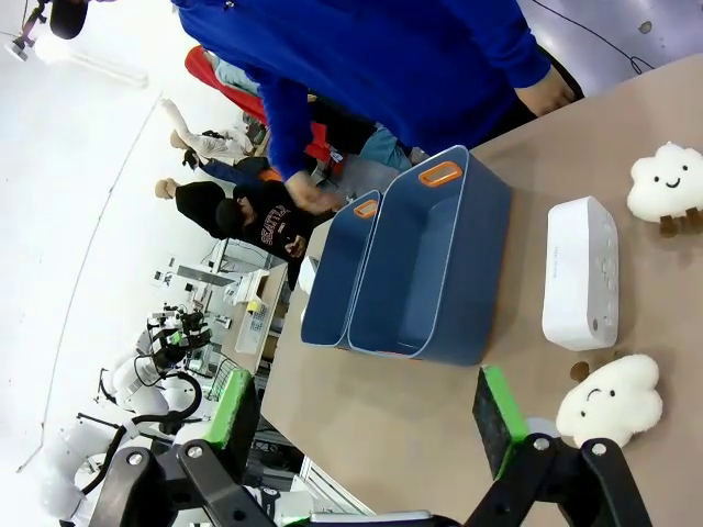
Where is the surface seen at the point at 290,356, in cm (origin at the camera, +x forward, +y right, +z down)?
(102.0, -16.2, 22.3)

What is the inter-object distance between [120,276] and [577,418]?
12.531 ft

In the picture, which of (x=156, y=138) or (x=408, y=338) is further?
(x=156, y=138)

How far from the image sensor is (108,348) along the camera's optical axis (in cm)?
320.6

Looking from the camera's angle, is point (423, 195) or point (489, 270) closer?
point (489, 270)

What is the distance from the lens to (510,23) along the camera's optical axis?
0.401 meters

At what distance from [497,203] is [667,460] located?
361 millimetres

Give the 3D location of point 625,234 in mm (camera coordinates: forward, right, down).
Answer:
(331, 273, -37)

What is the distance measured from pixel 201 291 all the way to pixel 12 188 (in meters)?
2.263

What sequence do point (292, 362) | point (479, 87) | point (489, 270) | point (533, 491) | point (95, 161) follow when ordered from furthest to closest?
point (95, 161), point (292, 362), point (479, 87), point (489, 270), point (533, 491)

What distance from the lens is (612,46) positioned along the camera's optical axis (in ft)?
4.165

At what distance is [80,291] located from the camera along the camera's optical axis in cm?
310.3

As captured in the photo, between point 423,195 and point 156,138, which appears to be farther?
point 156,138

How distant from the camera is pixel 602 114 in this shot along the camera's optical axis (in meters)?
0.393

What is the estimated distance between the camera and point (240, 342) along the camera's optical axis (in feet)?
7.268

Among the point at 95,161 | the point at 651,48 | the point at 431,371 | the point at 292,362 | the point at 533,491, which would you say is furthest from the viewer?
the point at 95,161

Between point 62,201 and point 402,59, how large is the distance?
3.794 meters

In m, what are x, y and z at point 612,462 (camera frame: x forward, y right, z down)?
(0.075, 0.064, 0.047)

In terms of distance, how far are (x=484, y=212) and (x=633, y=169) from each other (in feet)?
0.634

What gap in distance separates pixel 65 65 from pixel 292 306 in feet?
13.336

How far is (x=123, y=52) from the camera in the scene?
307.7 cm

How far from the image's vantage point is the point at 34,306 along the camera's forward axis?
287.5 centimetres

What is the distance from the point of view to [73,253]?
3.080 metres
